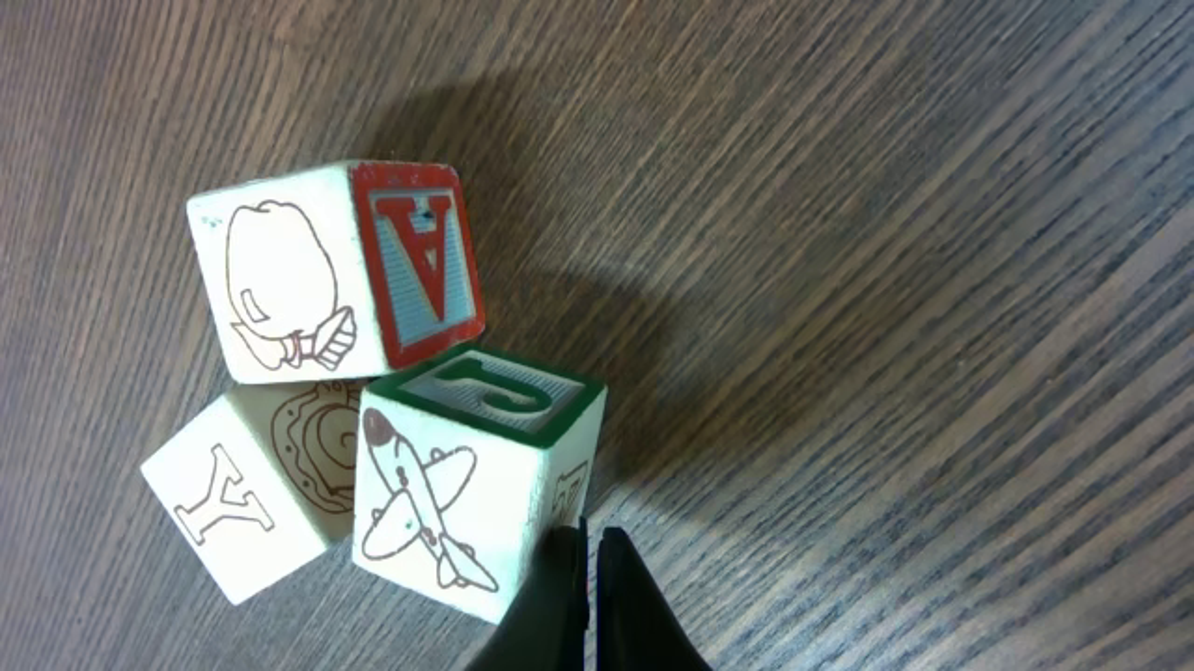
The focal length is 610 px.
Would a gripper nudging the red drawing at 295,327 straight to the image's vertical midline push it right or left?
right
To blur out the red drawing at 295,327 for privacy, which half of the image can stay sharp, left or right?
right
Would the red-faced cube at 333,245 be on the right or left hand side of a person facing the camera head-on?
right
